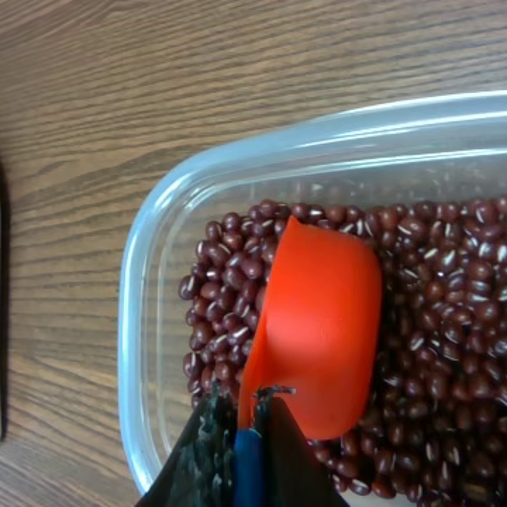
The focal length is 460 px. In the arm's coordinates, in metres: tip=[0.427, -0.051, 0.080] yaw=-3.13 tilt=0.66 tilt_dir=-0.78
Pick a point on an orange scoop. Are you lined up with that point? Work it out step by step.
Orange scoop: at (314, 337)
Spot straight below the gripper: (299, 392)
Offset right in the image ≈ 0.004 m
Offset up in the image ≈ 0.014 m
Image right, in the arm's axes = (cos(yaw), sin(yaw)) = (cos(-3.13), sin(-3.13)) = (-1.000, -0.012)
Image up, in the arm's axes = (-sin(yaw), cos(yaw)) = (0.012, -1.000)
Move = offset right × image right + offset up × image up = 0.004 × (-1.000, -0.012) + 0.014 × (0.012, -1.000) = (-0.004, -0.014) m
Target = tip + move = (0.427, -0.051) + (-0.004, -0.014) = (0.423, -0.065) m
Length of the move = √((-0.004)² + (-0.014)²) = 0.015 m
Lined up (within 0.02 m)? 0.015 < 0.02, so yes
